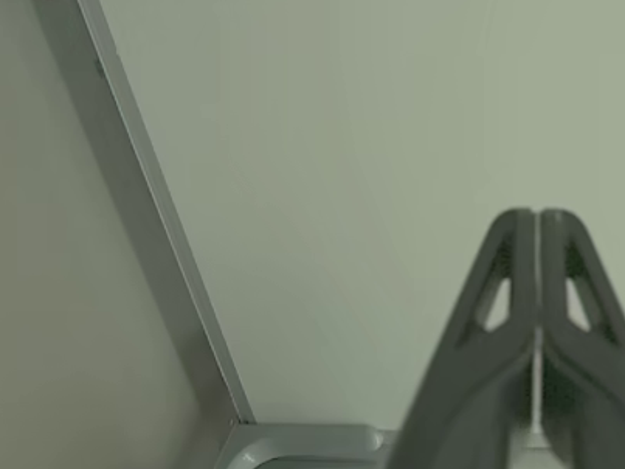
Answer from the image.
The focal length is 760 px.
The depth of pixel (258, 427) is 0.99 metres.
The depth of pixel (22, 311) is 0.75 metres.
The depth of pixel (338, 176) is 0.73 metres.
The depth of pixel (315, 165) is 0.74 metres.
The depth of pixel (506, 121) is 0.64 metres.
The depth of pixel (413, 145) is 0.69 metres.
